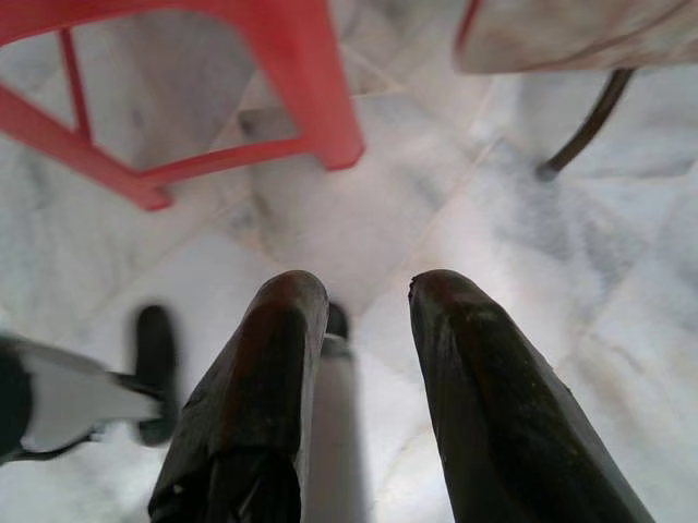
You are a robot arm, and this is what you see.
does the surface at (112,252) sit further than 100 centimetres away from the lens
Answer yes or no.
No.
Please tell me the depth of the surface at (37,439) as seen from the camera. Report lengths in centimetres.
Measured from the camera, the surface at (37,439) is 32.3 centimetres away.
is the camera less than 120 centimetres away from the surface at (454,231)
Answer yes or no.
Yes.
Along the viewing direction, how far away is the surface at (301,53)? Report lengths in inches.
The estimated depth of the surface at (301,53) from the camera is 12.6 inches.
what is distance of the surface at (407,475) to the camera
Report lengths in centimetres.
The range from the camera to the surface at (407,475) is 61.9 centimetres.
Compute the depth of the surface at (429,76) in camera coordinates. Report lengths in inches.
Along the camera's viewing axis, the surface at (429,76) is 24.8 inches out.
